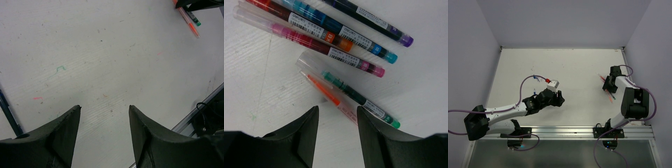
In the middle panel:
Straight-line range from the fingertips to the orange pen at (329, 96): 0.011 meters.
